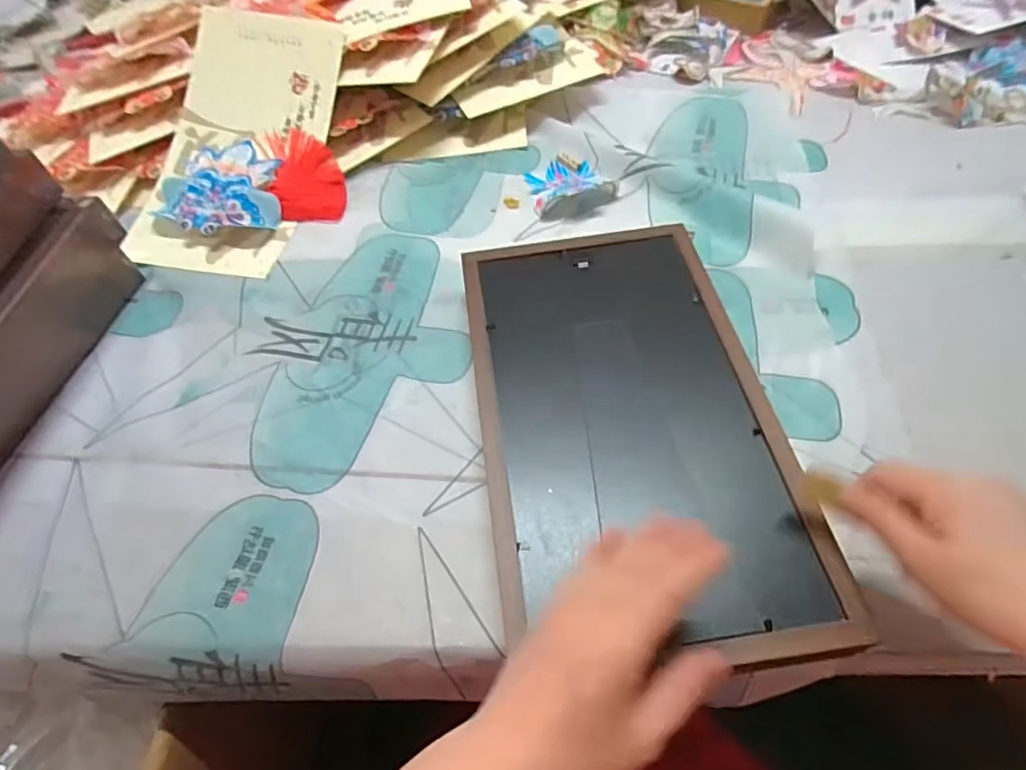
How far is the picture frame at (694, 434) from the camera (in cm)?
39.8
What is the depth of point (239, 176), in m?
0.597
